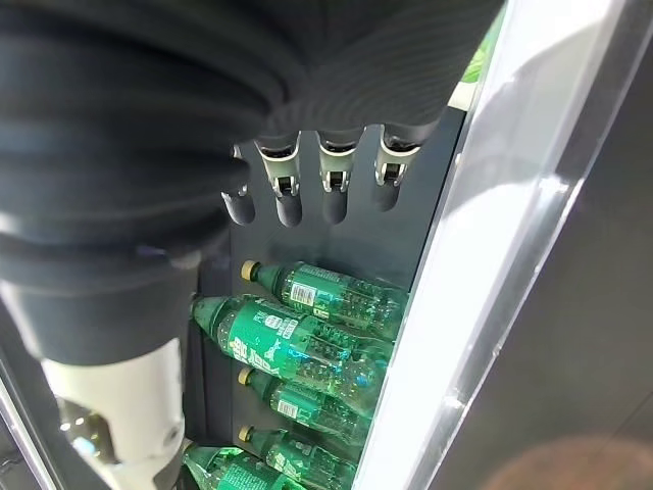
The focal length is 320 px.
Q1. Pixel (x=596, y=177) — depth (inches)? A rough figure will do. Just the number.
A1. 5

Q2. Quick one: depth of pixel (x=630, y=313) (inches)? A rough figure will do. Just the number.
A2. 6

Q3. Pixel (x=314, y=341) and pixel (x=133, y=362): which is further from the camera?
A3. pixel (x=314, y=341)

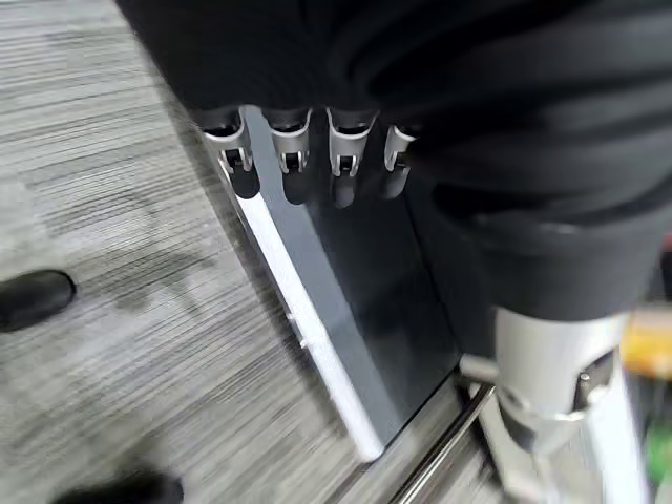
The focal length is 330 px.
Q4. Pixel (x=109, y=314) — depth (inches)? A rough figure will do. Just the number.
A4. 21

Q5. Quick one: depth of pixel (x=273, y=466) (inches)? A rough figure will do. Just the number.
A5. 26

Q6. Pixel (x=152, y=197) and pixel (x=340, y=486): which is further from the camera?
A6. pixel (x=340, y=486)

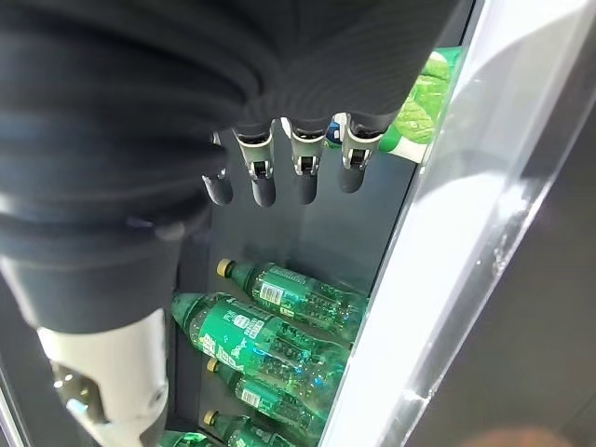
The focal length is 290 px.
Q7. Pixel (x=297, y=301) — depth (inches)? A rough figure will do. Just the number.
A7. 14

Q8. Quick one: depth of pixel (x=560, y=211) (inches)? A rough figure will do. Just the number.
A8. 4

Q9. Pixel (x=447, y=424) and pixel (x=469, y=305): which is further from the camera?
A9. pixel (x=447, y=424)

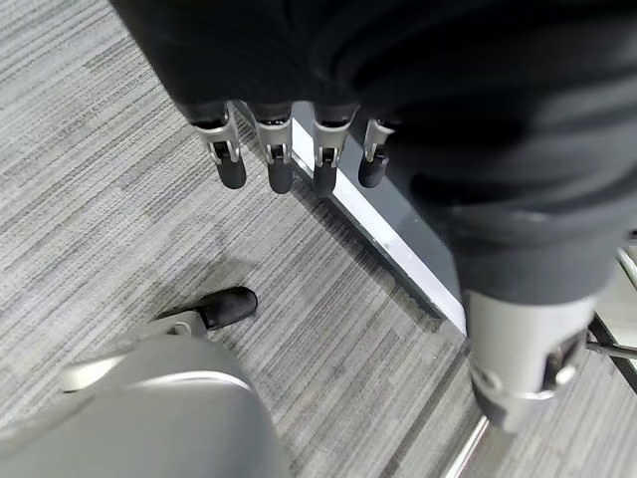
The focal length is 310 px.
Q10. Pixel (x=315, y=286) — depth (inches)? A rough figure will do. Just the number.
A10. 27

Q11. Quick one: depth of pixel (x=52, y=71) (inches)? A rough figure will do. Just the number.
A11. 22

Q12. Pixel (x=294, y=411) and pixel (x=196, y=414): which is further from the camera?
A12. pixel (x=294, y=411)

